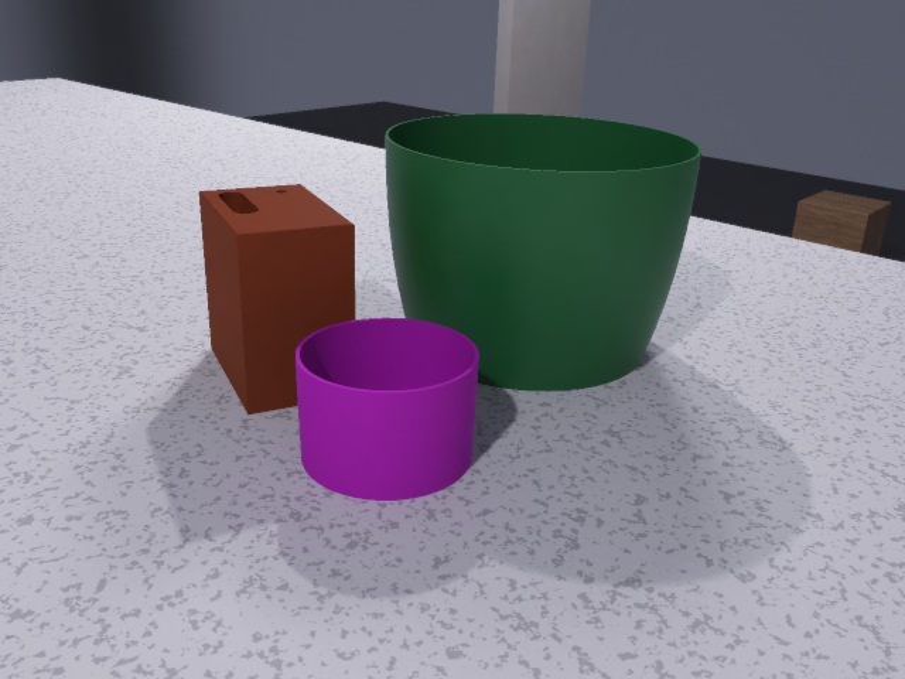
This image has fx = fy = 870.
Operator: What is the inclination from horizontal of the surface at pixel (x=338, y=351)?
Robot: 89 degrees
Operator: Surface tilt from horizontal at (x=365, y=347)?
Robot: 89 degrees
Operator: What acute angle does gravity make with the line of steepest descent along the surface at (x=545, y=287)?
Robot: 7 degrees
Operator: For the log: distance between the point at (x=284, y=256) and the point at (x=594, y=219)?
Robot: 0.12 m
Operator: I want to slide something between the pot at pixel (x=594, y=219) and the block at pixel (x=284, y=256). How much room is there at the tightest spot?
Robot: 0.03 m
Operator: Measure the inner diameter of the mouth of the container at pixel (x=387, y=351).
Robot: 0.06 m
